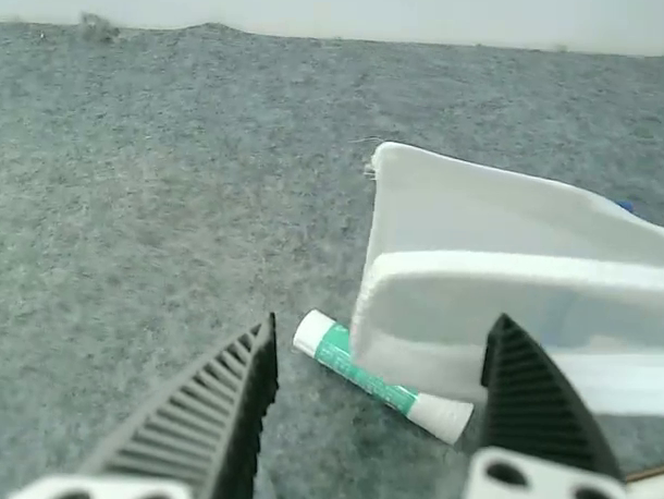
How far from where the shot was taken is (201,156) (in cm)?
28.6

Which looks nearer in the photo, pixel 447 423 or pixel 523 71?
pixel 447 423

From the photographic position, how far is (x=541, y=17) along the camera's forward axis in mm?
385

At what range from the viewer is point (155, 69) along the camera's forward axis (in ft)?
1.096

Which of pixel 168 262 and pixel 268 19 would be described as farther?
pixel 268 19

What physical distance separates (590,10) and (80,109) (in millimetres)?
379

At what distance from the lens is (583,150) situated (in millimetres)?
291

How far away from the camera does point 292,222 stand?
0.258 m

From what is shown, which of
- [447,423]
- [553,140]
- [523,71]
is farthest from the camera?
[523,71]

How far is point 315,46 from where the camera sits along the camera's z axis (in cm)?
34.9

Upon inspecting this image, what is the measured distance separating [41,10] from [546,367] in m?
0.442

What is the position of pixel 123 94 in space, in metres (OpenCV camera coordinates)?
(-0.135, -0.100, 0.318)

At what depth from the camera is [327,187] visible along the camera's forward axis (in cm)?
27.3

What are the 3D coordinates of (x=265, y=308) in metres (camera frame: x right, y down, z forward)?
(-0.031, 0.028, 0.227)

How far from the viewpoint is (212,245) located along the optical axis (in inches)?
9.76

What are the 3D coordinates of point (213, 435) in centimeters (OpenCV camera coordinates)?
(-2.0, 3.2, 8.5)

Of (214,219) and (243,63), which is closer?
(214,219)

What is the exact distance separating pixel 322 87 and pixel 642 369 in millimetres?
257

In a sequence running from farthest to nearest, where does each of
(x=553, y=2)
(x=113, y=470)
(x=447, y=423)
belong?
(x=553, y=2) > (x=447, y=423) > (x=113, y=470)

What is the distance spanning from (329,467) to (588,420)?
0.416 ft

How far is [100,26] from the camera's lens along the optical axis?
0.366 meters

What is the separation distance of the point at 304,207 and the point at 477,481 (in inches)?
8.13

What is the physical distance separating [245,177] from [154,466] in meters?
0.214
